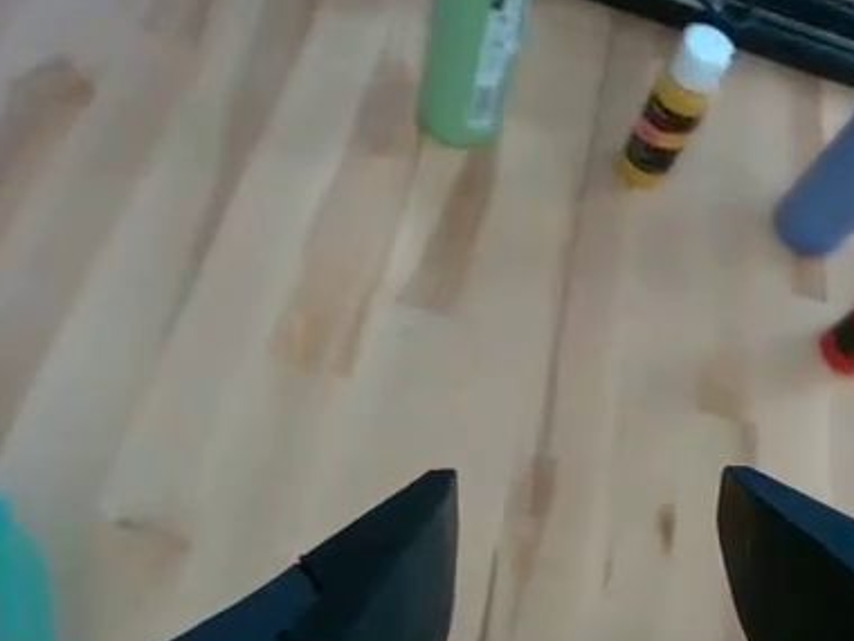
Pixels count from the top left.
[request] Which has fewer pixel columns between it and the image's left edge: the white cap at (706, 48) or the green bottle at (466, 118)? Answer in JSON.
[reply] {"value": "the green bottle"}
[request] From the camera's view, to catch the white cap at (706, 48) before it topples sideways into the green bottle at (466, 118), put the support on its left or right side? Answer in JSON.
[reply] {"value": "left"}
